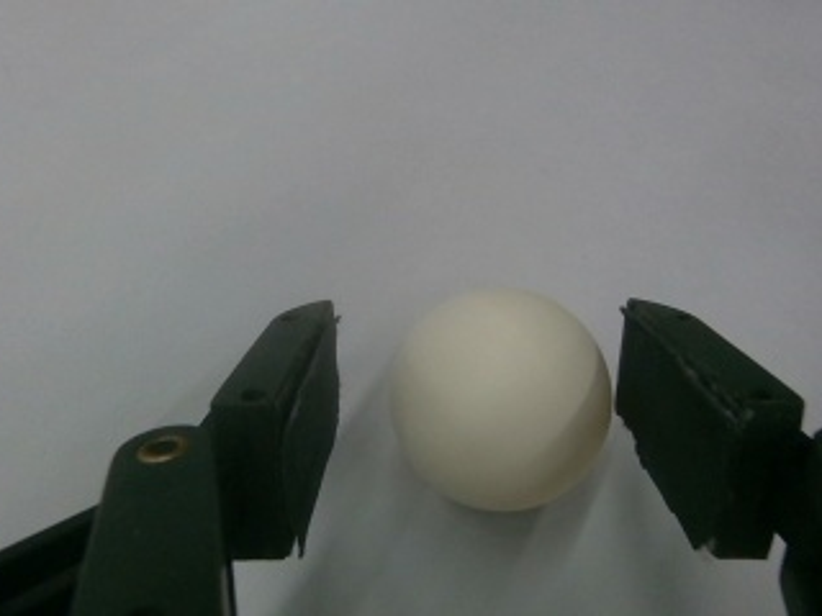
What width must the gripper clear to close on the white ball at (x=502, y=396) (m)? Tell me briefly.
The physical width of the white ball at (x=502, y=396) comes out to 0.035 meters.
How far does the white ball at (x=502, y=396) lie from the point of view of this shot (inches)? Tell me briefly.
The white ball at (x=502, y=396) is at a depth of 3.4 inches.
